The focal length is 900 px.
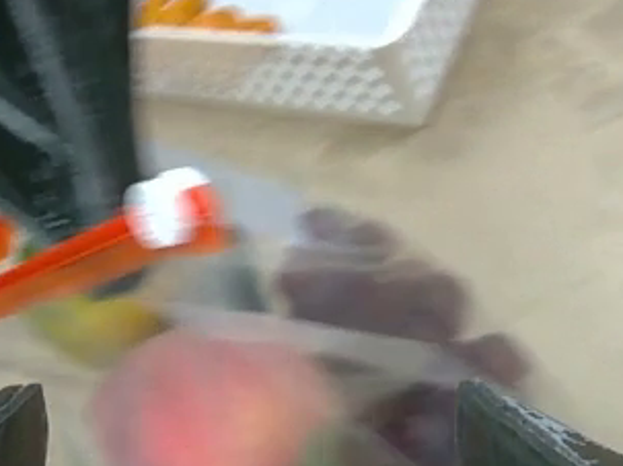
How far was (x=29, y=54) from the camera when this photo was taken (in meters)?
0.196

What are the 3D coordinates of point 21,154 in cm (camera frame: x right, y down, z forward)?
(-6.9, -1.8, 20.6)

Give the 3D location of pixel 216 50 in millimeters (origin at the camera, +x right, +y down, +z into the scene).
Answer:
(-57, -109, 524)

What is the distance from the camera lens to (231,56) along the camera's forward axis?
0.524 m

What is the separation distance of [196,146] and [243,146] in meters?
0.037

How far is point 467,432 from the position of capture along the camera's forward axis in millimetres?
132

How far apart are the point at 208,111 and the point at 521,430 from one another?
20.14 inches

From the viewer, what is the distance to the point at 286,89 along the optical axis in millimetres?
536

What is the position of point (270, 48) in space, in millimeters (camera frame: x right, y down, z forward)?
(-24, -104, 496)

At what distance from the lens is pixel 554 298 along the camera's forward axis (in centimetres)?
44.1

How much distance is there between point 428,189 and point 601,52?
12.6 cm

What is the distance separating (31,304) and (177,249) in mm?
47

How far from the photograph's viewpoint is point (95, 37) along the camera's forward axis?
20.0cm

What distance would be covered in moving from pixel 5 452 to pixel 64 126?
98 millimetres

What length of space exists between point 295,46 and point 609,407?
0.241m

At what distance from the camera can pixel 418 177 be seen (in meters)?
0.510

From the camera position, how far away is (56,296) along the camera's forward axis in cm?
21.3

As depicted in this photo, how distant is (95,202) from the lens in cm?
19.9
